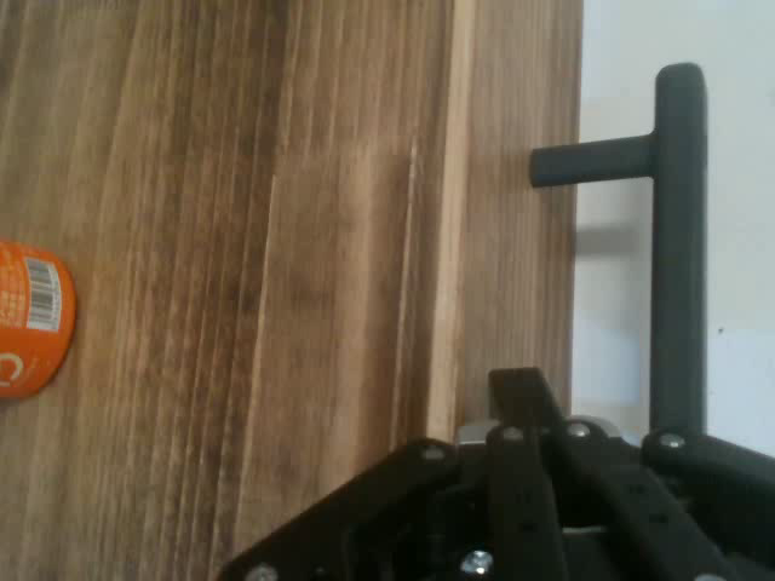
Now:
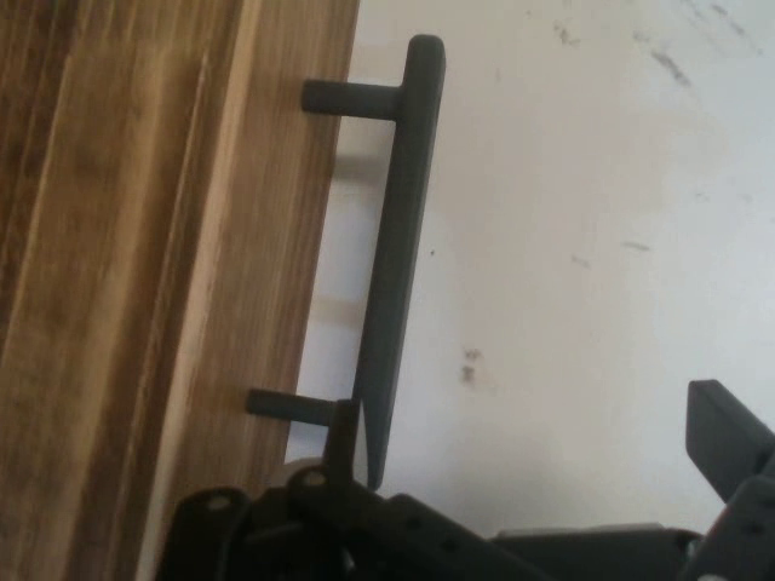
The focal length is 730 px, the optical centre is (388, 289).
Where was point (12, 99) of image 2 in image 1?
[225, 235]
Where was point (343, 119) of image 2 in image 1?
[580, 187]
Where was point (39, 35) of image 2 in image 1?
[244, 163]
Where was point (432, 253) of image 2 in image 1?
[723, 331]
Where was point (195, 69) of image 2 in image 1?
[405, 165]
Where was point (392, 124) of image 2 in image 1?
[648, 180]
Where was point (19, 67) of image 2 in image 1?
[229, 200]
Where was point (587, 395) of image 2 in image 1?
out of view
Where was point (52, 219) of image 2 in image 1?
[273, 359]
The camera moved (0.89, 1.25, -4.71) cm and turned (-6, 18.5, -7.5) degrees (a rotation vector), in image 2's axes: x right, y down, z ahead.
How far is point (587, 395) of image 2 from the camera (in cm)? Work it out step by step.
Match in image 1: out of view, so can't triangulate
Estimated depth ≈ 32.5 cm
